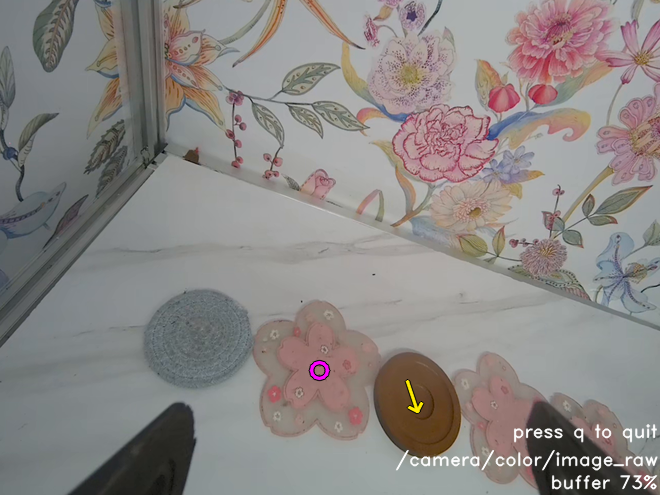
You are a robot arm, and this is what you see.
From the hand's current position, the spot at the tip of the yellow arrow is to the right.
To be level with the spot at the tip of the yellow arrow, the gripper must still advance 20.8 centimeters.
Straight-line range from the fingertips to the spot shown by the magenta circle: 32.5 centimeters.
